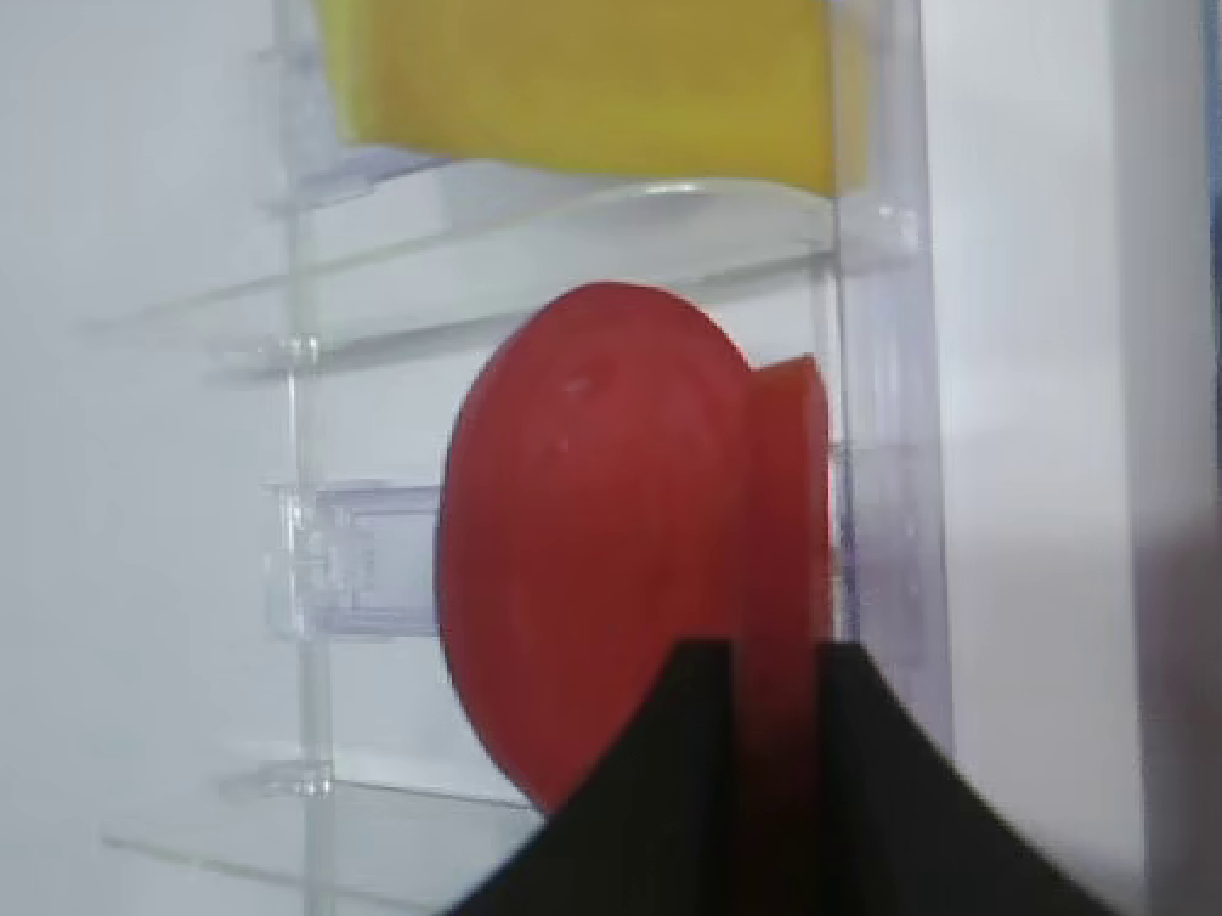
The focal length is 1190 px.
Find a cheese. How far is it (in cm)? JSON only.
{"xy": [569, 35], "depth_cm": 17.8}
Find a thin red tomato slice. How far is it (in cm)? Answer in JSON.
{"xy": [776, 448], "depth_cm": 10.8}
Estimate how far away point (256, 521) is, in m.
0.320
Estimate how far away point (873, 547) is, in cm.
21.4
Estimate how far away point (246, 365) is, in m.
0.322
